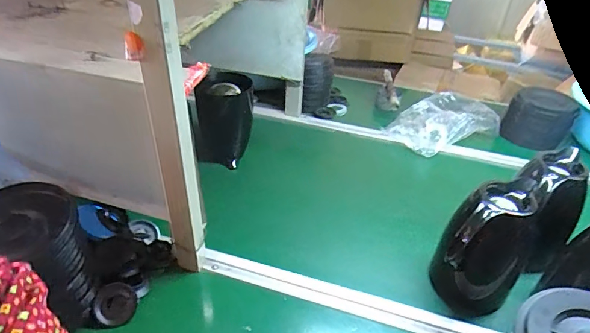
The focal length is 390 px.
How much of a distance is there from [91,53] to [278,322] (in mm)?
490

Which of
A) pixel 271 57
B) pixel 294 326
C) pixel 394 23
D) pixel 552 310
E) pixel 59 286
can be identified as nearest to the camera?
pixel 552 310

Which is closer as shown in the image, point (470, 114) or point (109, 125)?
point (109, 125)

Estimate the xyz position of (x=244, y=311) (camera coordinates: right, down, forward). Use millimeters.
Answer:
(-80, 228, 617)

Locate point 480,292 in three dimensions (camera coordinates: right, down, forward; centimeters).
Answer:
(30.3, 20.5, 64.1)

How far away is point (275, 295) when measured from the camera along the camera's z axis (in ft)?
2.124

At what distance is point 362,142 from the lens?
107.0 cm

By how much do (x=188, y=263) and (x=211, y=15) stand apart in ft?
1.466

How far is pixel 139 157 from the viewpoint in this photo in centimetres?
64.2

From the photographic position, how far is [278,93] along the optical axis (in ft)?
4.021

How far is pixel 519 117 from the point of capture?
42.70 inches

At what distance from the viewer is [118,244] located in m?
0.685

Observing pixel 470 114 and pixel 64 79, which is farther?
pixel 470 114

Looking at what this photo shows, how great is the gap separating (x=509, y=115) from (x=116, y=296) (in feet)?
3.495

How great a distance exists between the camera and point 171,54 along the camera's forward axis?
18.21 inches

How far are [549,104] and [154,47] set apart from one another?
1.034 m

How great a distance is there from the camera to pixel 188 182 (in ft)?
2.028

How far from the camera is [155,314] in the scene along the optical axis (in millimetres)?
599

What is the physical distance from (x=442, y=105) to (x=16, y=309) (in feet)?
3.718

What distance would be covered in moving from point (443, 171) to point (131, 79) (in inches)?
29.84

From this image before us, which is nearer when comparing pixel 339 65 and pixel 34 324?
pixel 34 324

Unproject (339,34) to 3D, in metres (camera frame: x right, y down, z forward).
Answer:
(0.195, -0.572, 1.709)

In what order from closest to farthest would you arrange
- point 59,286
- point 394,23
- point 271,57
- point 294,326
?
point 59,286 < point 294,326 < point 271,57 < point 394,23
